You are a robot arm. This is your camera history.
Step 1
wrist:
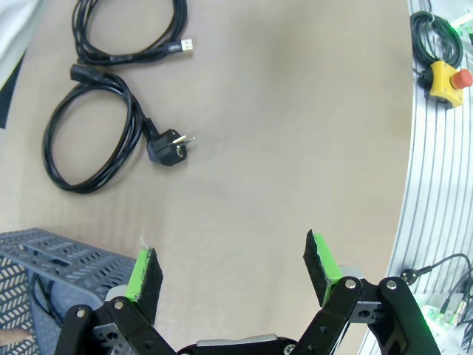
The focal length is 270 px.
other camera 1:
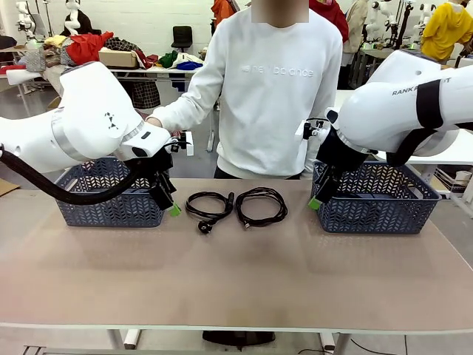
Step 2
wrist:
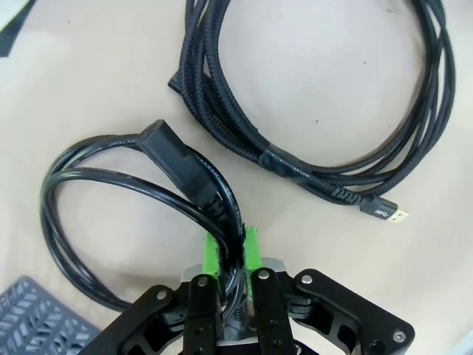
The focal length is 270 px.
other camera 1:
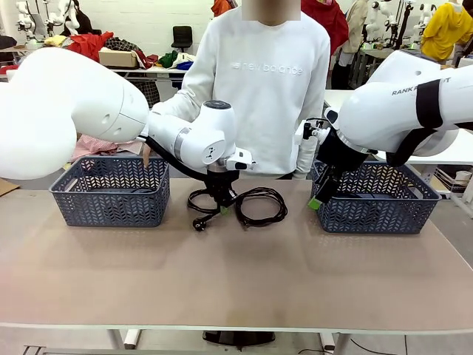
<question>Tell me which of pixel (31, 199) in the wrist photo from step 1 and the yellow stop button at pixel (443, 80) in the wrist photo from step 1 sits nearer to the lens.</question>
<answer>Pixel (31, 199) in the wrist photo from step 1 sits closer.</answer>
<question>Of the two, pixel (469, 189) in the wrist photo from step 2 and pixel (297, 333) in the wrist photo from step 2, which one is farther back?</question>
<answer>Pixel (297, 333) in the wrist photo from step 2 is deeper.</answer>
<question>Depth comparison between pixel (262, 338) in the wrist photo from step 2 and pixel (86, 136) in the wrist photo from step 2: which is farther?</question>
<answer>The more distant is pixel (86, 136) in the wrist photo from step 2.</answer>
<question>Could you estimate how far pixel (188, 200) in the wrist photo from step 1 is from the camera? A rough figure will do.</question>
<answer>Maybe 31 centimetres.</answer>
